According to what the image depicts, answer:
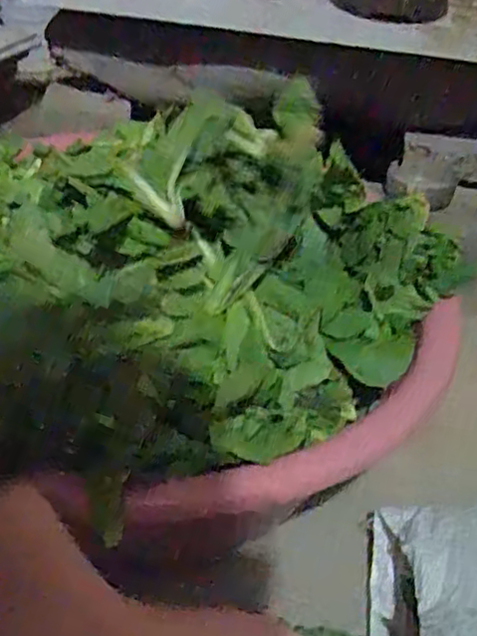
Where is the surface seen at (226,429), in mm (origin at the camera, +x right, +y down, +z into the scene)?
(-7, 61, 372)

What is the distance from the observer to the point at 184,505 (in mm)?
352

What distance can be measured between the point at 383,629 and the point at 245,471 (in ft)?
0.630

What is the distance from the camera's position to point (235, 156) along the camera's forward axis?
446 millimetres

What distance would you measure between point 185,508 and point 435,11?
694mm

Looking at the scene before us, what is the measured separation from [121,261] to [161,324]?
0.043 metres

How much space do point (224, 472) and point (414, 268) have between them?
219mm

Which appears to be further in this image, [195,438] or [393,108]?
[393,108]

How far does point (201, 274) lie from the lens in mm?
422

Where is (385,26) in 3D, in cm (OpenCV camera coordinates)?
(15.1, -30.1, 72.5)

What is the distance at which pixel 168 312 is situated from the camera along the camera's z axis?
39.8 cm

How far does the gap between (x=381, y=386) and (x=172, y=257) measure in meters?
0.151

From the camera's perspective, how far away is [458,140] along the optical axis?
33.77 inches

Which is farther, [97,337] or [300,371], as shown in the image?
[300,371]

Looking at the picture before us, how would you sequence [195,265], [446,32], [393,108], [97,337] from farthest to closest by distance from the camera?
[393,108] → [446,32] → [195,265] → [97,337]

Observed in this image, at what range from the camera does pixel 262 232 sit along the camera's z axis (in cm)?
42.9

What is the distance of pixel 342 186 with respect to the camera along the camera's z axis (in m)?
0.488

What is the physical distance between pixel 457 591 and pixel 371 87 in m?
0.598

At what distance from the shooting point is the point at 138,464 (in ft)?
1.161

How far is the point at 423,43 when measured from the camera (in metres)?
0.727

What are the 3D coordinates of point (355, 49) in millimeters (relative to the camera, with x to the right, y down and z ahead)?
(123, -286, 746)

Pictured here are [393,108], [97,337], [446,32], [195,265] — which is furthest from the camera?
[393,108]

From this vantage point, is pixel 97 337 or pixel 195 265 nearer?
pixel 97 337
